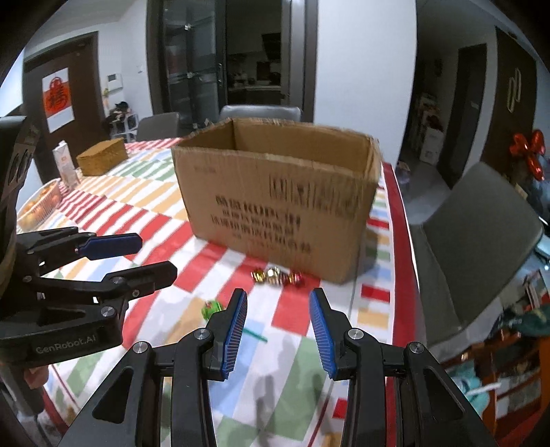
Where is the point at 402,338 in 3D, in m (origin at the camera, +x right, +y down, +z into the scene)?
(0.145, 0.119, 0.196)

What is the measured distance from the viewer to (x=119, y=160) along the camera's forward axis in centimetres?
61.8

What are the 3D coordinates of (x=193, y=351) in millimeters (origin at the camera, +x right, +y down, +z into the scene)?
(-31, 43, 66)

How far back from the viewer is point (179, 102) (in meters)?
1.551

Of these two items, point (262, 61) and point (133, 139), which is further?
point (262, 61)

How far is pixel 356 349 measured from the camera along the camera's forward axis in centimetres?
7.0

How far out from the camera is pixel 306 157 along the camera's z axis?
0.308 metres

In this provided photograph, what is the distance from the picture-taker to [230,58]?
2.769 m

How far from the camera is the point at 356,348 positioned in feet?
0.229

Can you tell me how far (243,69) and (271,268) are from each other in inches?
163.32

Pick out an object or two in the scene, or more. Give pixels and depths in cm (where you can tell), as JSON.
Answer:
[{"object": "cardboard box", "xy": [275, 196], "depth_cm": 20.0}, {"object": "lollipop", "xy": [211, 308]}, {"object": "woven box", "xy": [101, 161]}, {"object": "wrapped candies", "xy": [277, 276], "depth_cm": 26.0}, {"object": "carton", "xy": [65, 165]}, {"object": "fruit bowl", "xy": [36, 206]}]

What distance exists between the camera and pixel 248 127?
1.014ft

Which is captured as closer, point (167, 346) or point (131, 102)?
point (167, 346)

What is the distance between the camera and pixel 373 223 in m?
0.347

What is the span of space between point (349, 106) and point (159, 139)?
109.2cm

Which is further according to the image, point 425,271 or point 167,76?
point 167,76

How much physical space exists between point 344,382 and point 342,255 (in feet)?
0.441

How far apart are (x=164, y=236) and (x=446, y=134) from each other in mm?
3674
